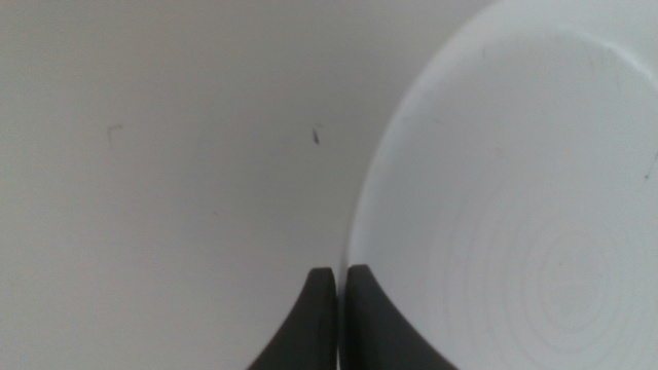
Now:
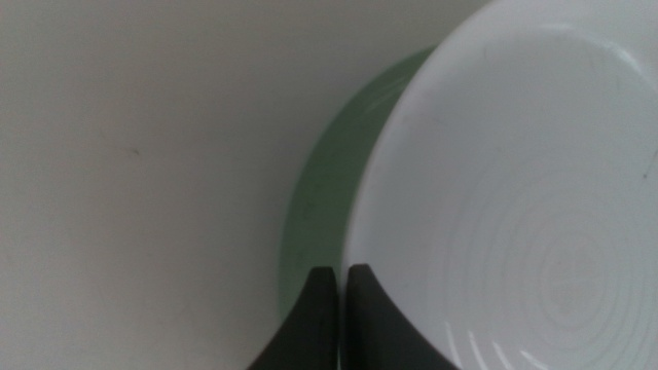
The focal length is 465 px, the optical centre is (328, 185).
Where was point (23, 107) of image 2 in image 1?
hidden
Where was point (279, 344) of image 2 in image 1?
on the gripper
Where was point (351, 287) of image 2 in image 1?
on the gripper
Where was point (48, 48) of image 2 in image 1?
hidden
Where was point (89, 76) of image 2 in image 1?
hidden
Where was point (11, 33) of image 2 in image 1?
hidden
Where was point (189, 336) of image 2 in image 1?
out of view
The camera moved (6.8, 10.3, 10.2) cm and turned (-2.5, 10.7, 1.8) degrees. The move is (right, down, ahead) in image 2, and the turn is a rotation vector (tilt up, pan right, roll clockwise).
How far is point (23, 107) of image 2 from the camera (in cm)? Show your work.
Same point in image 1: hidden, so can't triangulate
Depth ≈ 15.5 cm
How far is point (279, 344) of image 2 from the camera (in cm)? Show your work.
Same point in image 1: it moves with the camera, so can't triangulate
Depth ≈ 8.2 cm
